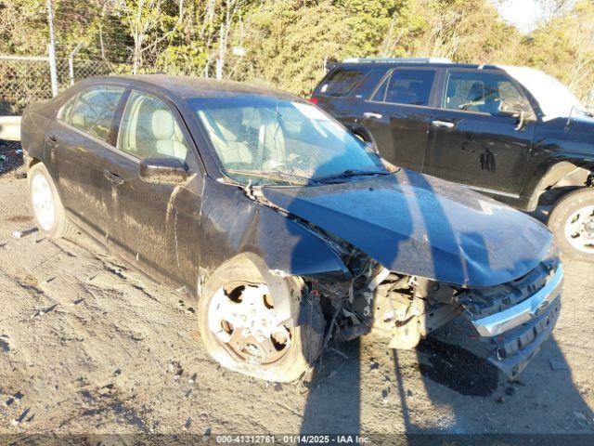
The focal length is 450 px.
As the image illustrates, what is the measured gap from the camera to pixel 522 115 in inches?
204

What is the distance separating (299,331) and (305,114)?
2.02 meters

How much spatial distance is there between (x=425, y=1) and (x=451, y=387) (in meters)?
17.7

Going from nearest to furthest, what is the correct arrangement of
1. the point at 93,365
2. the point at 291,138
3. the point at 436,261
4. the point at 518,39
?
the point at 436,261 → the point at 93,365 → the point at 291,138 → the point at 518,39

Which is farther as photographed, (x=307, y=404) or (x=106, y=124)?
(x=106, y=124)

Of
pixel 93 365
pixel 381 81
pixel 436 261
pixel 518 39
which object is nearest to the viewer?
pixel 436 261

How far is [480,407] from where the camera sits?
2662mm

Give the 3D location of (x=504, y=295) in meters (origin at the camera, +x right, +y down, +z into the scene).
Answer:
(1.12, 0.39, 2.42)

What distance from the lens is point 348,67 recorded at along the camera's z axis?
6.91m

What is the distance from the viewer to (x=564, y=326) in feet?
11.9

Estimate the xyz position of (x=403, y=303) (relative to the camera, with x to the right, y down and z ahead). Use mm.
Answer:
(624, 472, 2646)

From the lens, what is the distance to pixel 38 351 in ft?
9.29

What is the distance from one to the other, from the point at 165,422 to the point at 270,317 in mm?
768

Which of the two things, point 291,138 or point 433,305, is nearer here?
point 433,305

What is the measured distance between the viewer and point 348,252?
2.45 meters

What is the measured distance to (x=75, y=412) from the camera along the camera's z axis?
2.39 m

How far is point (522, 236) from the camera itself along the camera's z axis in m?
2.70

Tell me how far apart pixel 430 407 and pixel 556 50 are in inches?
974

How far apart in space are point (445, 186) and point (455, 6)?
54.7 feet

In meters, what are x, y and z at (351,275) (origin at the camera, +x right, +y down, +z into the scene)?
(0.28, 0.27, 2.33)

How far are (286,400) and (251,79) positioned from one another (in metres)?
9.68

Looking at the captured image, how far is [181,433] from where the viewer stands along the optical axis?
7.59 feet

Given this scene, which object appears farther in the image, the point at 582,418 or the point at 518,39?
the point at 518,39
